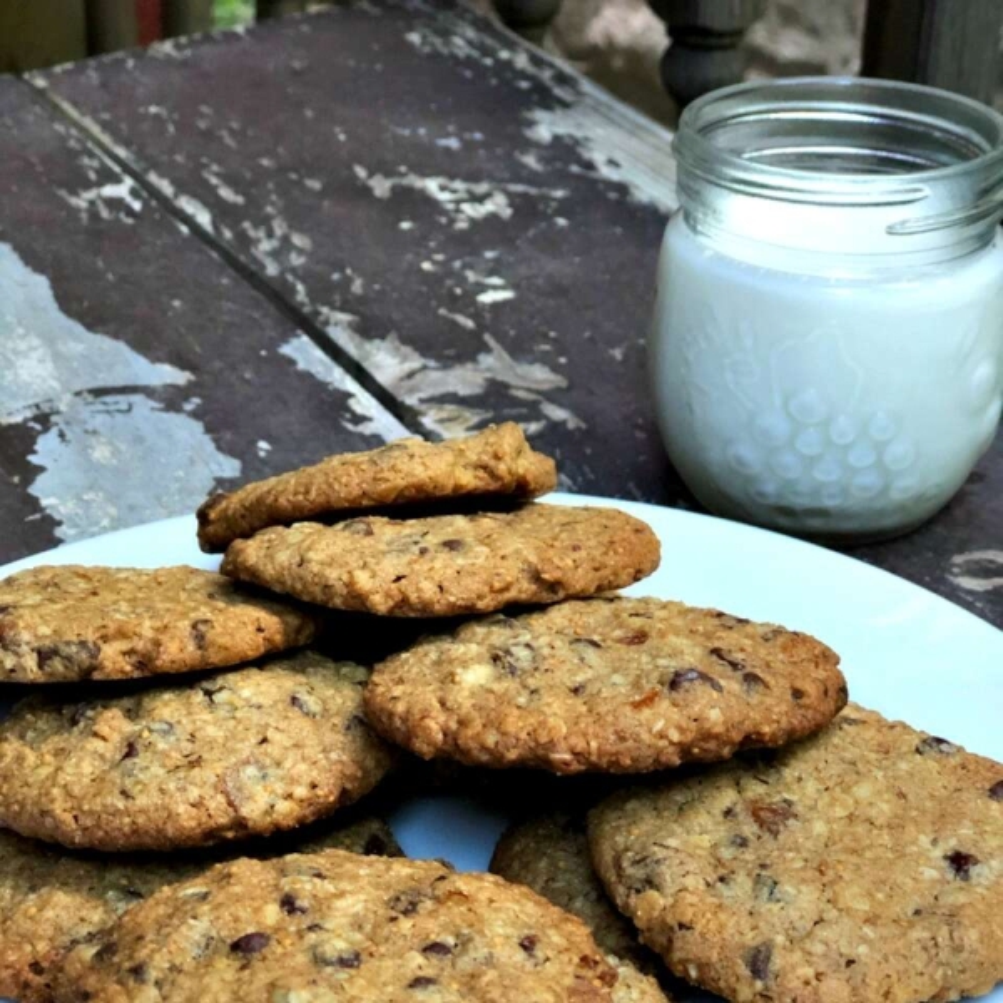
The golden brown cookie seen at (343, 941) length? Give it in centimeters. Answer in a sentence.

I'd put the golden brown cookie seen at (343, 941) at 7.8 cm.

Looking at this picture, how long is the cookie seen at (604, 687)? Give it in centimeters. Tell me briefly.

Around 7.6 cm long.

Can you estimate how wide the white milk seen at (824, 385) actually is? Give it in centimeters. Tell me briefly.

Something like 7.1 cm.

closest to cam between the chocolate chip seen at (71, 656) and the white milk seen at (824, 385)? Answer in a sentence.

The chocolate chip is nearer.

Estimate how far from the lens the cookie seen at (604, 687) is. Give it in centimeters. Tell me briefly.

Depth: 39.4 cm.

